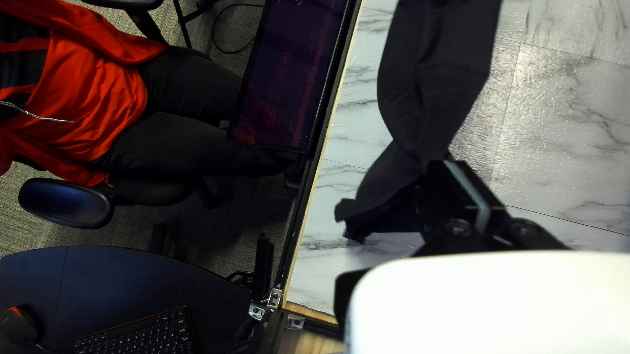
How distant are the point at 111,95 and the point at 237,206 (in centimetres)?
75.8

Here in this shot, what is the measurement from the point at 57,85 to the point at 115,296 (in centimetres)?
52.7

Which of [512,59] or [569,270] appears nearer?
[569,270]

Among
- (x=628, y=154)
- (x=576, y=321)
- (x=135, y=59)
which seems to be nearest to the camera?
(x=576, y=321)

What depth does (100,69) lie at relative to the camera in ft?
2.933

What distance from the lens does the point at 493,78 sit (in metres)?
0.648

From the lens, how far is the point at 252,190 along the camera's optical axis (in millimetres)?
1554

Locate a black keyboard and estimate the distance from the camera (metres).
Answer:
(145, 334), 0.811 metres

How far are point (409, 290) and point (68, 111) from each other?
102.0 centimetres

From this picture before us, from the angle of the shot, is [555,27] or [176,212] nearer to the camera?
[555,27]

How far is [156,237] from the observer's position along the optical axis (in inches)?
58.38

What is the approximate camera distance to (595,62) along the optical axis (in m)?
0.641

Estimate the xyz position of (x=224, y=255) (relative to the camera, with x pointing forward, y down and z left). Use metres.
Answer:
(1.534, 0.339, 0.358)

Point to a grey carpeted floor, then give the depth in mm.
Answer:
(255,230), 1534 mm

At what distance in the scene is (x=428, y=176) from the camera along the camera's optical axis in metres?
0.152

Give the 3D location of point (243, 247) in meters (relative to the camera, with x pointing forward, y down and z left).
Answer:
(1.531, 0.306, 0.271)

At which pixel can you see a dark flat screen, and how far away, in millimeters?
[288,72], 702 millimeters

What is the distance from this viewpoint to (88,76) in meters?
0.868

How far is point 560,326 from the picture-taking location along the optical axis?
64 mm

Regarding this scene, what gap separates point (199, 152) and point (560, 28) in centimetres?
88.7

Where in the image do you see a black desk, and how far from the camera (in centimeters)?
(98, 281), 84.0 centimeters
